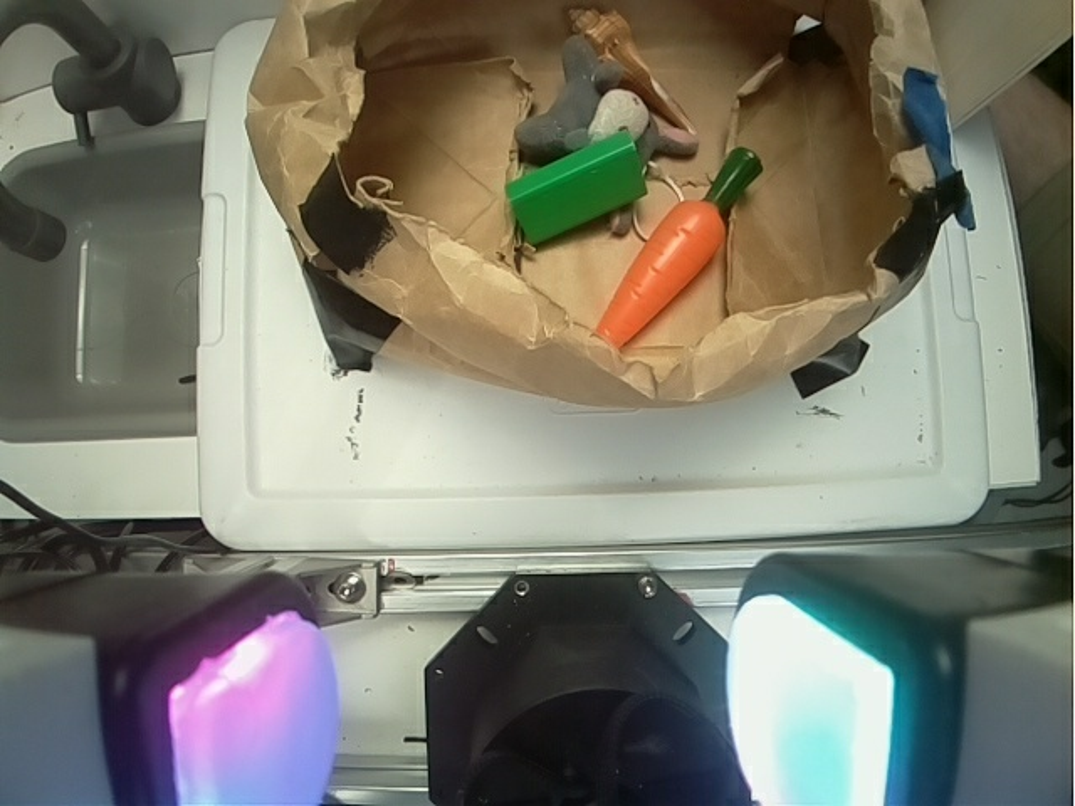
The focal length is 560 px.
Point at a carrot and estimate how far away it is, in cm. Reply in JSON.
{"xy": [667, 267], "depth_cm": 26.0}
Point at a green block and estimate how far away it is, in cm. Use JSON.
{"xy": [580, 187], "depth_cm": 25.3}
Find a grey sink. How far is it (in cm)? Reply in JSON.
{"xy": [86, 303], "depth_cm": 35.7}
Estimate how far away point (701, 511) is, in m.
0.277
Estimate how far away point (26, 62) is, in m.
0.311
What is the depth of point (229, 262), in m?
0.294
